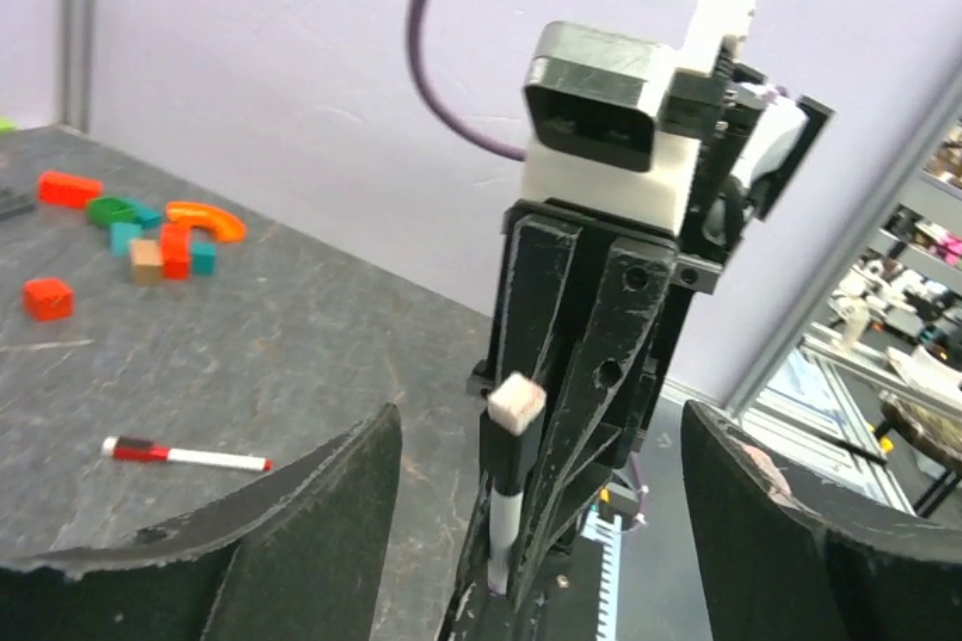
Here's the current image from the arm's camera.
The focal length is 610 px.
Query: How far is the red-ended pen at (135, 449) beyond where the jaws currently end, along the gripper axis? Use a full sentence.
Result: The red-ended pen at (135, 449) lies ahead of the gripper tips, along the gripper axis, by 0.137 m.
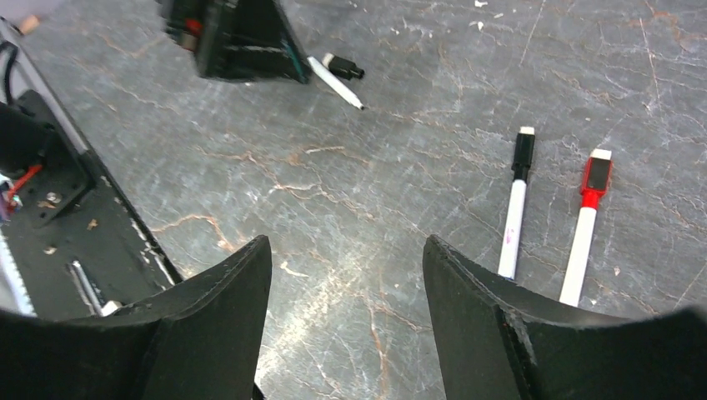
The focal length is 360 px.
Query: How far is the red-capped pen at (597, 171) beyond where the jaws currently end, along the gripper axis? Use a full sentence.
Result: The red-capped pen at (597, 171) lies ahead of the gripper tips, along the gripper axis, by 0.079 m.
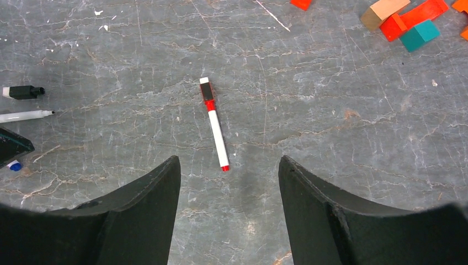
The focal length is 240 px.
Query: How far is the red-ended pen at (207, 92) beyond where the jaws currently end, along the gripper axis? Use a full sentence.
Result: The red-ended pen at (207, 92) lies ahead of the gripper tips, along the gripper axis, by 0.132 m.
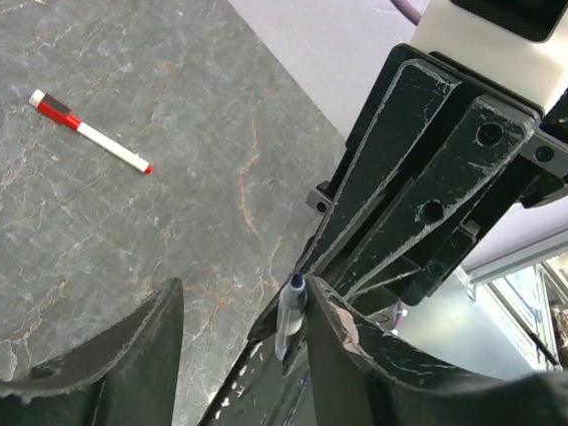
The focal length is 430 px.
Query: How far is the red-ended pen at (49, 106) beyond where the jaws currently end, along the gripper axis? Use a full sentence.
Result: The red-ended pen at (49, 106) lies ahead of the gripper tips, along the gripper axis, by 0.225 m.
